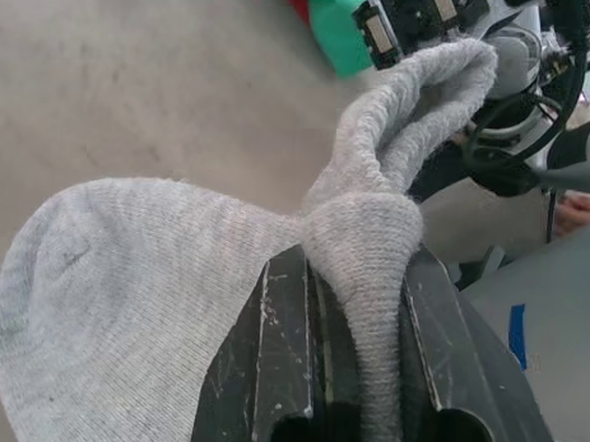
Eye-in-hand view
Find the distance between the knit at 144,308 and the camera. 10.7 cm
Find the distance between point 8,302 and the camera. 12.0 cm
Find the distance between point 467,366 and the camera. 6.0 cm
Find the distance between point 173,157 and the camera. 26.8 cm
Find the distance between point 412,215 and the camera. 7.5 cm
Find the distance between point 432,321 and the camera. 6.4 cm
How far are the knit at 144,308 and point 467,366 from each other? 7.1 cm
